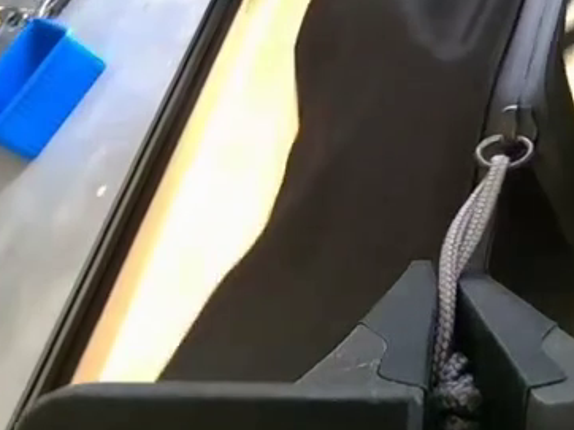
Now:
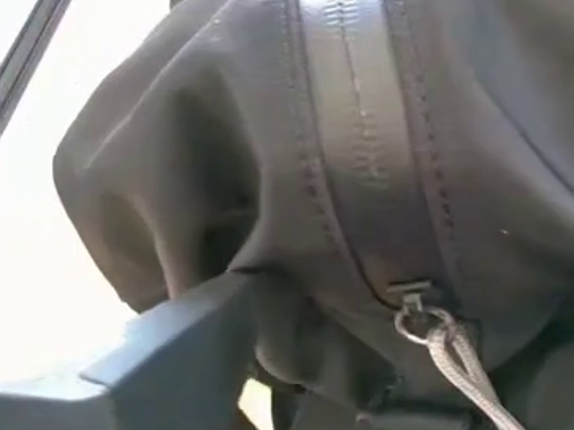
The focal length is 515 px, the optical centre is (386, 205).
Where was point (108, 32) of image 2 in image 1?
out of view
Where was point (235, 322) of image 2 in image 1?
on the gripper
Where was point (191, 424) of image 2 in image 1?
on the gripper
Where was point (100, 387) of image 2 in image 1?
on the gripper
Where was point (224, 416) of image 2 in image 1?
on the gripper
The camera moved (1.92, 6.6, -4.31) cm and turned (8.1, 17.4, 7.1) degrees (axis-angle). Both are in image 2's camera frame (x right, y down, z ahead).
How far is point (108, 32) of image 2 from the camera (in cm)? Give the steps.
Same point in image 1: out of view, so can't triangulate
Estimated depth ~ 53.4 cm
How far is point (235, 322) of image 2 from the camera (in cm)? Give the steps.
Same point in image 1: it moves with the camera, so can't triangulate
Estimated depth ~ 9.0 cm
